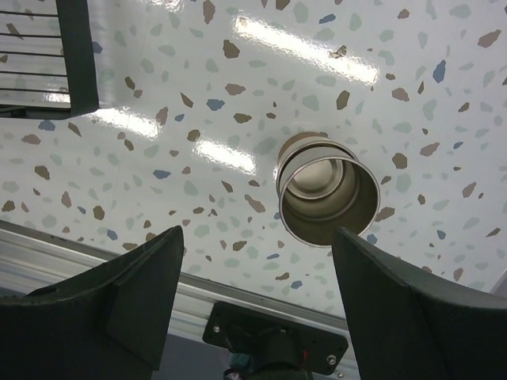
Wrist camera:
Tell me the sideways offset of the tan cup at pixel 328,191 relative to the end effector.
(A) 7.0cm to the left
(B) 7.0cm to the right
B
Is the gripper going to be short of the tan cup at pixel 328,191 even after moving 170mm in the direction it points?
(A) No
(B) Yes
A
